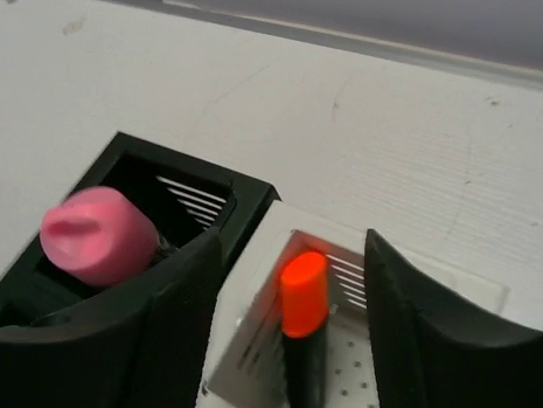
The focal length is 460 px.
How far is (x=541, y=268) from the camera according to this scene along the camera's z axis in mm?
286

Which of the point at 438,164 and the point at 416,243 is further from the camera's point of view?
the point at 438,164

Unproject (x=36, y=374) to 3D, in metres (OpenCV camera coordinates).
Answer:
(-0.018, 0.013, 0.036)

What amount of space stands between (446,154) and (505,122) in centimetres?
5.5

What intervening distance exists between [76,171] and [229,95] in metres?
0.163

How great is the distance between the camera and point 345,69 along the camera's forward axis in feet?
1.388

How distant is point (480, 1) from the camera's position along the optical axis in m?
0.355

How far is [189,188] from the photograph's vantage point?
254 mm

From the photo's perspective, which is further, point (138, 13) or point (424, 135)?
point (138, 13)

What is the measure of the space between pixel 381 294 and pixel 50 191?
0.425 m

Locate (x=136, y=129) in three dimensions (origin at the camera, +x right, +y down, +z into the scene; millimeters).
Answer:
(-132, -74, 459)

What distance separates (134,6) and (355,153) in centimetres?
37.7

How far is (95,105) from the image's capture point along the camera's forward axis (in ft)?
1.625

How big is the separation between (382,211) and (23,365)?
32.2 cm

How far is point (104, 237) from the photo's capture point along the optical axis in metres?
0.205

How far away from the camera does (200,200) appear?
0.262 m

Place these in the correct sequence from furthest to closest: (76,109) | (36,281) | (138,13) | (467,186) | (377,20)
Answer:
(138,13) → (76,109) → (377,20) → (467,186) → (36,281)

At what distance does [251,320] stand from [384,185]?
0.195m

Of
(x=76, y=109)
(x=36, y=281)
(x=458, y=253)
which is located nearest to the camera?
(x=36, y=281)

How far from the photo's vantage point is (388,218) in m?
0.335

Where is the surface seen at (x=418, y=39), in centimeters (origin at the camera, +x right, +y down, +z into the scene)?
(14.0, -15.7, 42.0)

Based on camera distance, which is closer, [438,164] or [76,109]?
[438,164]

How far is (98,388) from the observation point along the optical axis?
0.046 metres
